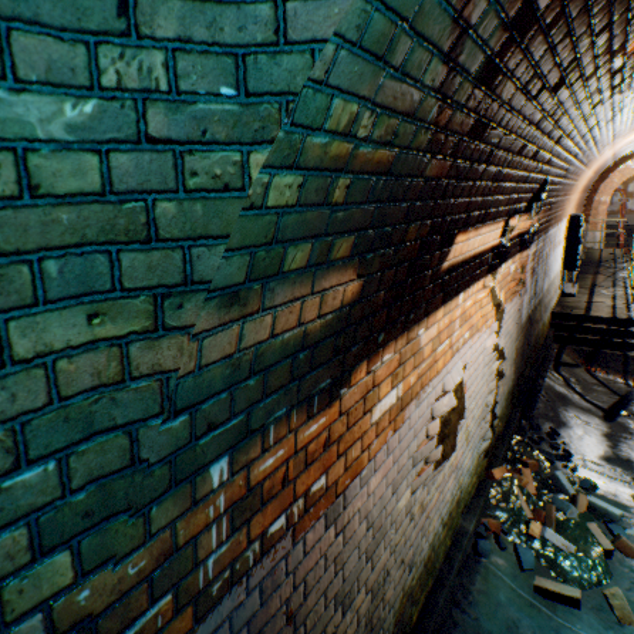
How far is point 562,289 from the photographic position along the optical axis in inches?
453

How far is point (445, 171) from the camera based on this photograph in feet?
6.48

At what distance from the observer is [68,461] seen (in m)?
0.85

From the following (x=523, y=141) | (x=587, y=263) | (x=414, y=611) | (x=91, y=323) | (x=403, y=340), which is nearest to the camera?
(x=91, y=323)

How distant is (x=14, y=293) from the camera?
0.73 metres

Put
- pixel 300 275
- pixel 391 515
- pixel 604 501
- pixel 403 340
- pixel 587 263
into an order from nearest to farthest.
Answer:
pixel 300 275 → pixel 403 340 → pixel 391 515 → pixel 604 501 → pixel 587 263

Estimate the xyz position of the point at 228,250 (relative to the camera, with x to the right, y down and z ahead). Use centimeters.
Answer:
(-20, -15, 96)

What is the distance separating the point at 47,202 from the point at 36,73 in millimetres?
214

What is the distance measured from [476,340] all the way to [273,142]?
134 inches

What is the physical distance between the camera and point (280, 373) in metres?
1.36

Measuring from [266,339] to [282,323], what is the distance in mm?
73

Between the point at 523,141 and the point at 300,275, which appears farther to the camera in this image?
the point at 523,141

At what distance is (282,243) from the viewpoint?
1137mm

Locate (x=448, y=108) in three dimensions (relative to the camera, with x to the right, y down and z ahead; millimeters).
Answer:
(450, -730, 1590)

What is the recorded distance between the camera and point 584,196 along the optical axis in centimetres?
1572

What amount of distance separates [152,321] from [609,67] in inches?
144

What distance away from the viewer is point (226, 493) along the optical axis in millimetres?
1260

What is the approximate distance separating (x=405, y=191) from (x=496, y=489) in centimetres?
398

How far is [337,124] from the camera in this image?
108 cm

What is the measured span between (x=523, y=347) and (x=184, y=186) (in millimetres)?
6741

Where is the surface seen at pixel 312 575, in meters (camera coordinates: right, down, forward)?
(-0.03, 0.99, 1.83)

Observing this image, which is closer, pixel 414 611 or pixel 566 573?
pixel 414 611

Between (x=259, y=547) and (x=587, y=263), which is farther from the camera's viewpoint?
(x=587, y=263)
